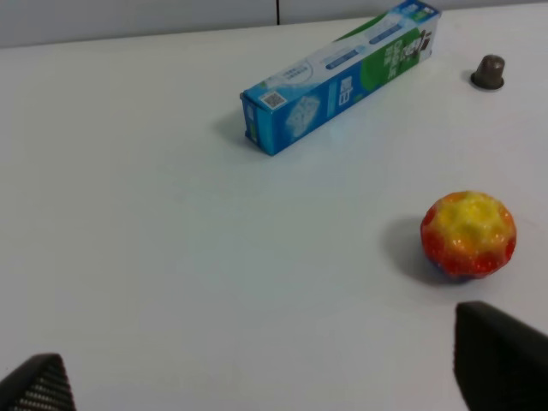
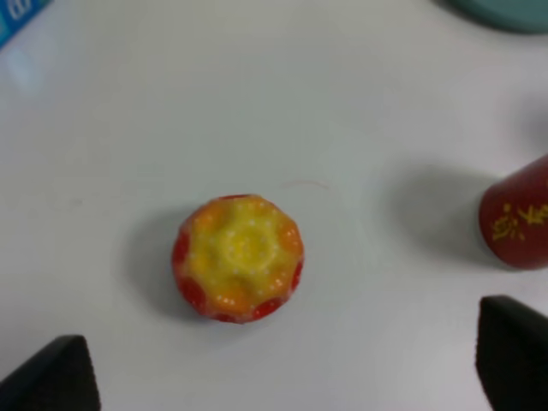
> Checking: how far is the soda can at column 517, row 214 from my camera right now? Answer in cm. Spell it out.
thirty centimetres
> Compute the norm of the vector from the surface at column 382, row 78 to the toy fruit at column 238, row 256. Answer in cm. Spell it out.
nineteen centimetres
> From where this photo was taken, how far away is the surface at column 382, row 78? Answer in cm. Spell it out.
thirty-six centimetres
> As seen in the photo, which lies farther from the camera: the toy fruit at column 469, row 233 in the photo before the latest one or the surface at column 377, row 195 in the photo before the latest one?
the surface at column 377, row 195 in the photo before the latest one
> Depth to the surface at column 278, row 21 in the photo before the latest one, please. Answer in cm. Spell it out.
sixty-six centimetres
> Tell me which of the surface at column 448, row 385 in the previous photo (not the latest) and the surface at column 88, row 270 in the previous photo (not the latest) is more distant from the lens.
the surface at column 88, row 270 in the previous photo (not the latest)
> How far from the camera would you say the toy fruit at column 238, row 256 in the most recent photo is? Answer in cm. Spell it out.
twenty-four centimetres
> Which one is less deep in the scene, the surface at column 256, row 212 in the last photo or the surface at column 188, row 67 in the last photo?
the surface at column 256, row 212 in the last photo
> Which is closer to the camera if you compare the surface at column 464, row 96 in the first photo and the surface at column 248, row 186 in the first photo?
the surface at column 248, row 186 in the first photo
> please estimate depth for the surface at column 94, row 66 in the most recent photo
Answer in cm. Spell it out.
thirty-three centimetres
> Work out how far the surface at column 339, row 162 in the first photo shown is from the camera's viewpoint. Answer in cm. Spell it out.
fifty centimetres
